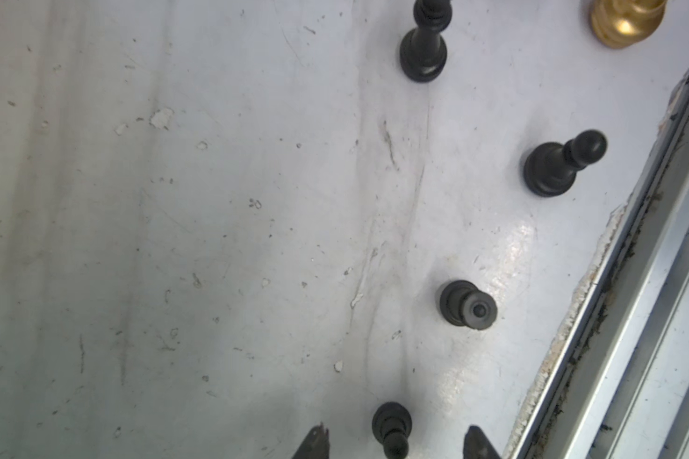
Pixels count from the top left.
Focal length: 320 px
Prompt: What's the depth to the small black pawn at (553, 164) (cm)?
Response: roughly 12.1 cm

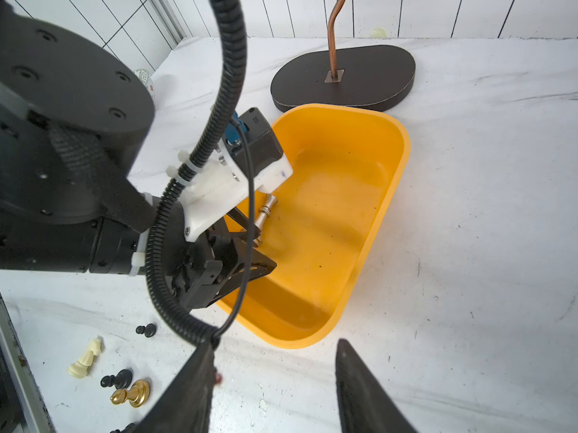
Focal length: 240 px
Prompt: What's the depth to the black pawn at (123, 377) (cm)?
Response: roughly 29.4 cm

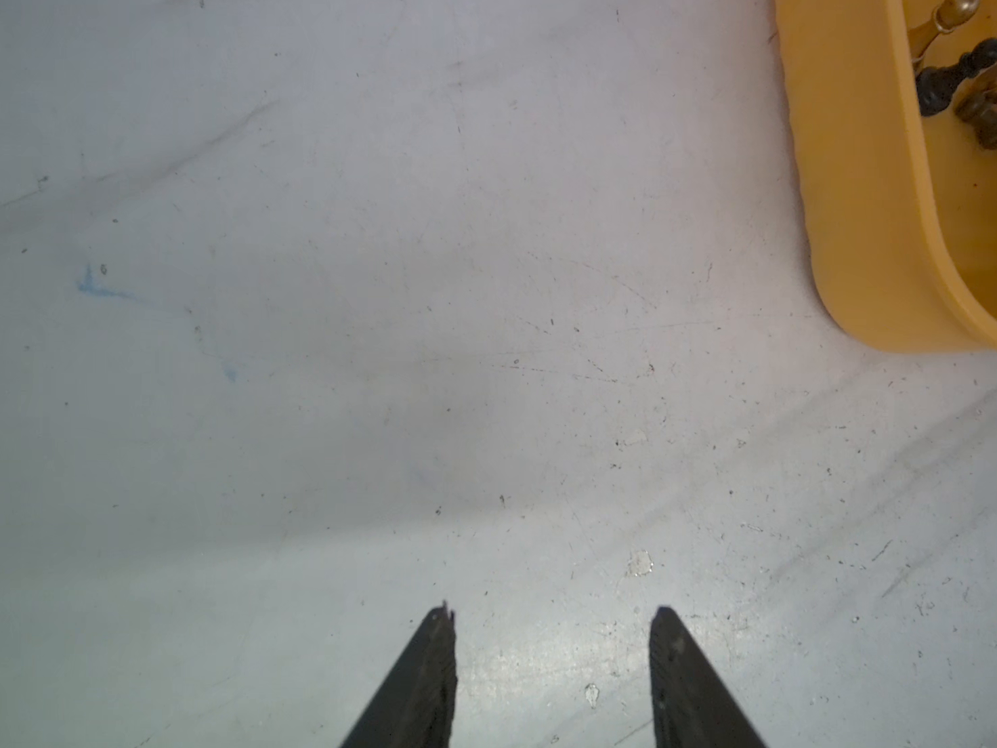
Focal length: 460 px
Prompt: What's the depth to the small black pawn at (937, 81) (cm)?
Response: roughly 21.2 cm

